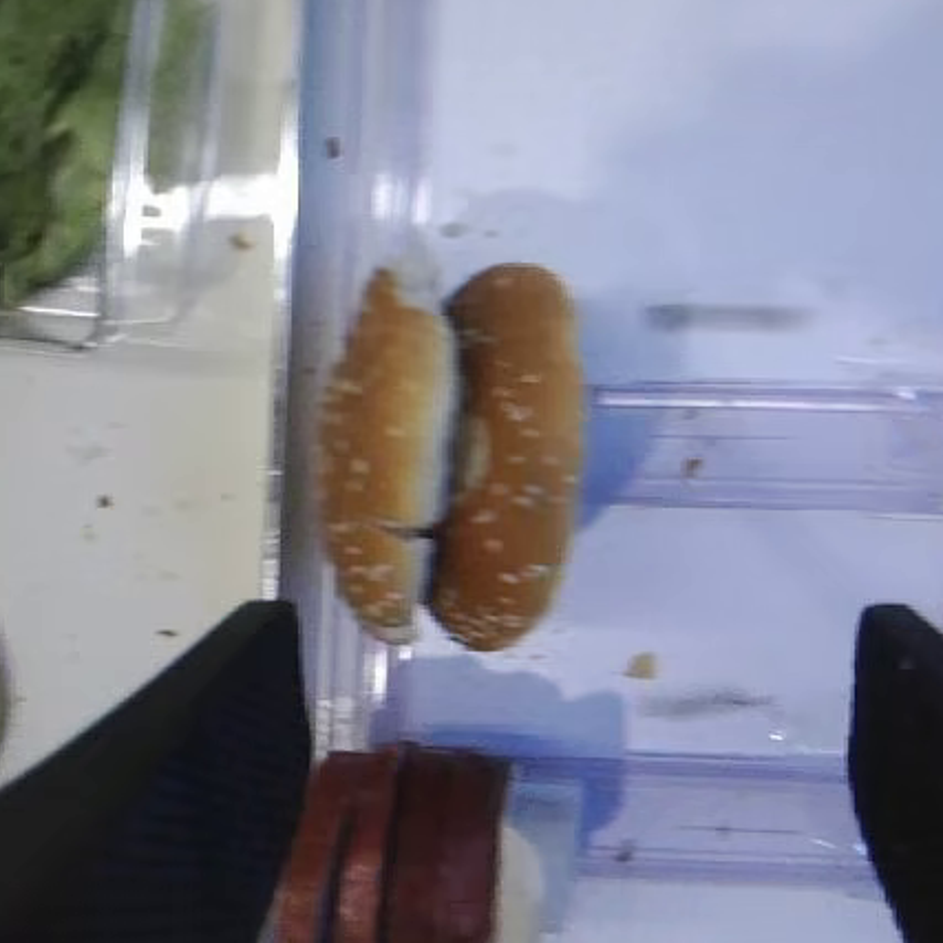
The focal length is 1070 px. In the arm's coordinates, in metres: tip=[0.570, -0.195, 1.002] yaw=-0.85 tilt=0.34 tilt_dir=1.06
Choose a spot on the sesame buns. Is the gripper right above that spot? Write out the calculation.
Sesame buns: pixel (522, 444)
Where the gripper would land: (648, 464)
Gap right in the picture ≈ -0.023 m
Gap up in the picture ≈ 0.015 m
Picture right, in the arm's axes = (cos(yaw), sin(yaw)) = (cos(-0.85), sin(-0.85)) = (0.660, -0.751)
Picture up, in the arm's axes = (-sin(yaw), cos(yaw)) = (0.751, 0.660)
Move = gap right · picture right + gap up · picture up = -0.023 · (0.660, -0.751) + 0.015 · (0.751, 0.660) = (-0.004, 0.027) m
New position = tip + move = (0.570, -0.195) + (-0.004, 0.027) = (0.566, -0.168) m
Length of the move = √((-0.004)² + 0.027²) = 0.027 m
Lined up (within 0.02 m)? 0.027 ≥ 0.02, so no
